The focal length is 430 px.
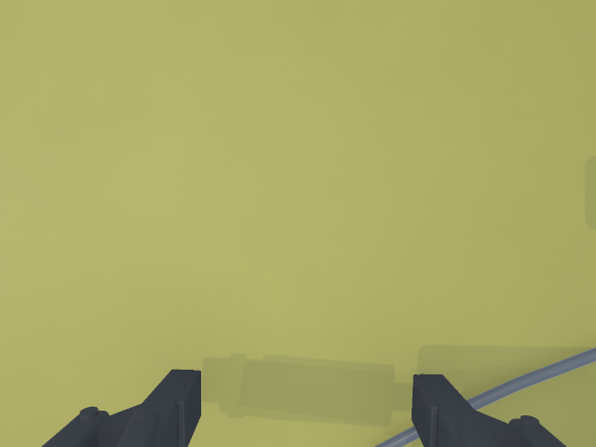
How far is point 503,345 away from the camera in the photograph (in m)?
0.160

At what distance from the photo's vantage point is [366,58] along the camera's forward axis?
156 mm

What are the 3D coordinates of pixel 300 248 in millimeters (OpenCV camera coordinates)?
(1, 9, 159)

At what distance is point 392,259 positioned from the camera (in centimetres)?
15.9

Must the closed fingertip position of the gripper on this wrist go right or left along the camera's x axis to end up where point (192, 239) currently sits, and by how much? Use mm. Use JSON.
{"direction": "left", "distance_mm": 42}

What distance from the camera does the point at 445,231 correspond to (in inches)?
6.24

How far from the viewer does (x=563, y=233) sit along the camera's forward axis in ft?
0.520

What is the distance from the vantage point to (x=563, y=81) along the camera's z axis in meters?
0.156

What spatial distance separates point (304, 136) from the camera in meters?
0.157

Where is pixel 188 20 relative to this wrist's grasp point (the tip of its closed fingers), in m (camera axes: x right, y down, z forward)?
(-0.043, -0.133, 0.006)

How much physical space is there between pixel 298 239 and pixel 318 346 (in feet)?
0.133

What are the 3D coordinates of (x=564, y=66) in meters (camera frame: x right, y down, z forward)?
(0.097, -0.057, 0.156)

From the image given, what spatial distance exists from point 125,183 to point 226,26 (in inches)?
2.68

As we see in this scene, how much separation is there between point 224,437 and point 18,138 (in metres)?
0.134

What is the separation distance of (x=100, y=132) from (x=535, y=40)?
0.161 metres

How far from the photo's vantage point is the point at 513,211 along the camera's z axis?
158 millimetres

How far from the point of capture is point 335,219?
15.8 cm

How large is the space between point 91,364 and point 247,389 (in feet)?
0.193

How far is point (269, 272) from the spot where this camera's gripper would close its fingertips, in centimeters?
4.5

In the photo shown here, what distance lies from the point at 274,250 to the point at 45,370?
9.7 centimetres

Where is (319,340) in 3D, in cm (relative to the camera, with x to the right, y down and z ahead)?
(0.8, 4.3, 16.0)
